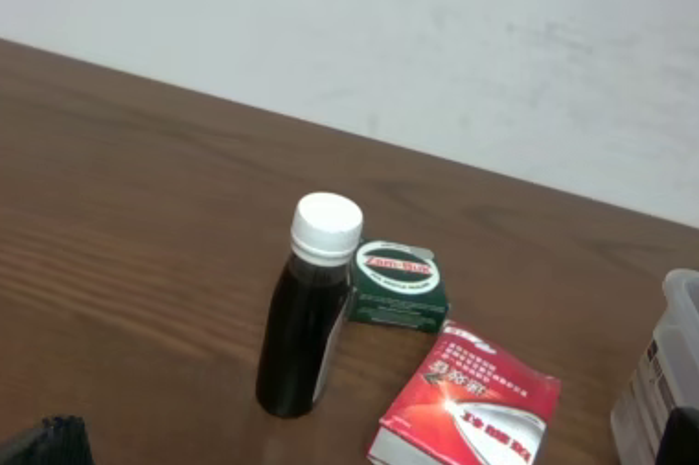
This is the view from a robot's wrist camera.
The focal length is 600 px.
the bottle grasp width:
3.6 cm
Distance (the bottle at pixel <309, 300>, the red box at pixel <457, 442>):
9.2 cm
